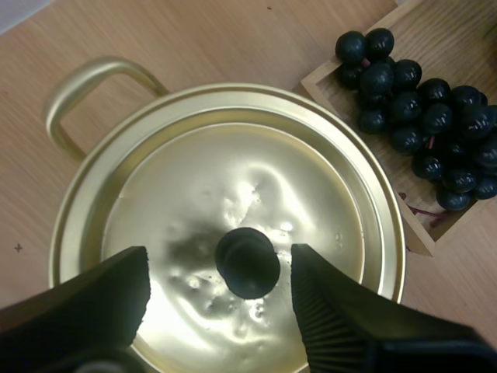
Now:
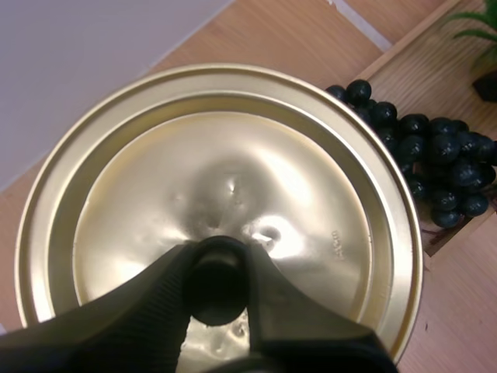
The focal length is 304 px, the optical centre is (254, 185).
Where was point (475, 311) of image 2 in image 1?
[461, 295]
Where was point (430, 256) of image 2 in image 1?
[435, 240]
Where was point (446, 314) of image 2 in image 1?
[436, 298]
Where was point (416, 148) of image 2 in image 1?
[442, 119]
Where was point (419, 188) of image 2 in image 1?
[436, 166]
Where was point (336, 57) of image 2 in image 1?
[344, 0]
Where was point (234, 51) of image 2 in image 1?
out of view
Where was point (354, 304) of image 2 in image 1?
hidden
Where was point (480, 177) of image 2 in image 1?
out of view
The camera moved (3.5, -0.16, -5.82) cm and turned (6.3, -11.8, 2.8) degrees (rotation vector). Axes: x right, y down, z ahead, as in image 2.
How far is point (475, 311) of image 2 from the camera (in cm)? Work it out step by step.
In image 1: (461, 295)
Lens distortion: small
With the camera's turn undone = (461, 295) rotated by (-6.3, 11.8, -2.8) degrees = (593, 347)
Shift in x = 593 − 475 = 118 px
Pixels from centre = 593 − 254 = 339 px
Depth = (focal length × move right − pixels from centre × move ahead) ÷ shift = (304 × 3.5 − 339 × (-5.82)) ÷ 118 = (1064 − (-1972.98)) ÷ 118 = 3036.98 ÷ 118 = 25.7 cm
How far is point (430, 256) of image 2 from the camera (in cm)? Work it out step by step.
In image 1: (435, 240)
Lens distortion: small
With the camera's turn undone = (435, 240) rotated by (-6.3, 11.8, -2.8) degrees = (545, 276)
Shift in x = 545 − 430 = 115 px
Pixels from centre = 545 − 254 = 291 px
Depth = (focal length × move right − pixels from centre × move ahead) ÷ shift = (304 × 3.5 − 291 × (-5.82)) ÷ 115 = (1064 − (-1693.62)) ÷ 115 = 2757.62 ÷ 115 = 24.0 cm
